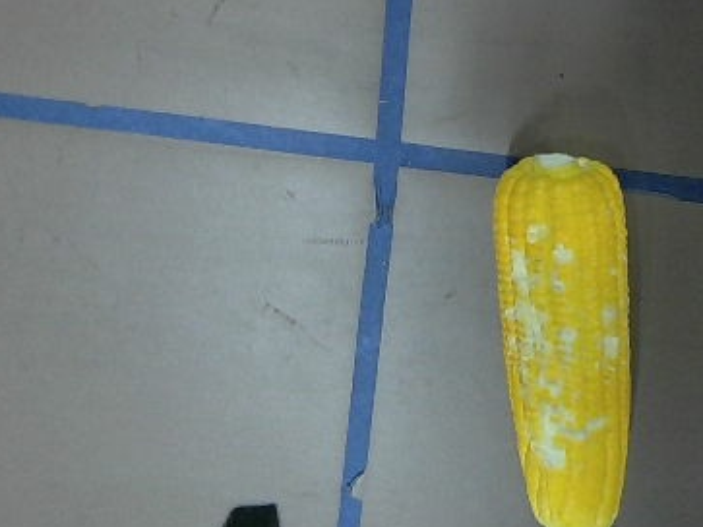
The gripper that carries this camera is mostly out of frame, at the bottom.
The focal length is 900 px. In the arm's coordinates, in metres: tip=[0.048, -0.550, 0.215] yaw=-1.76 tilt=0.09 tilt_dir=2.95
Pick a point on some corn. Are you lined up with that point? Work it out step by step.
Corn: pixel (560, 227)
Where the gripper would land: (515, 264)
Error right in the picture: about 0.017 m
Error up in the picture: about 0.014 m
Picture right, in the arm's axes = (cos(yaw), sin(yaw)) = (cos(-1.76), sin(-1.76)) = (-0.188, -0.982)
Picture up, in the arm's axes = (-sin(yaw), cos(yaw)) = (0.982, -0.188)
Move = error right * picture right + error up * picture up = 0.017 * (-0.188, -0.982) + 0.014 * (0.982, -0.188) = (0.011, -0.019) m
New position = tip + move = (0.048, -0.550) + (0.011, -0.019) = (0.059, -0.569) m
Length of the move = sqrt(0.011^2 + (-0.019)^2) = 0.022 m
Lined up (within 0.02 m)? 0.022 >= 0.02, so no
